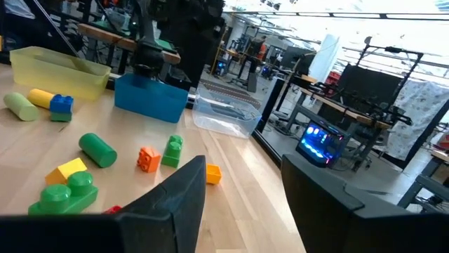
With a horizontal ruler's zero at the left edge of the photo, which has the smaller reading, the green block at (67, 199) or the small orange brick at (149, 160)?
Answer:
the green block
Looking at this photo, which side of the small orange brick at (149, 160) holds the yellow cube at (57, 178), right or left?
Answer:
left
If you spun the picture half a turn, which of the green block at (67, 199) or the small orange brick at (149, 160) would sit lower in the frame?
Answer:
the small orange brick
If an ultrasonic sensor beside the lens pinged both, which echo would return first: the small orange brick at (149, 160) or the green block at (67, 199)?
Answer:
the green block
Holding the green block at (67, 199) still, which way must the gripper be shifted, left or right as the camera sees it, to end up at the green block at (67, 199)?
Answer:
left
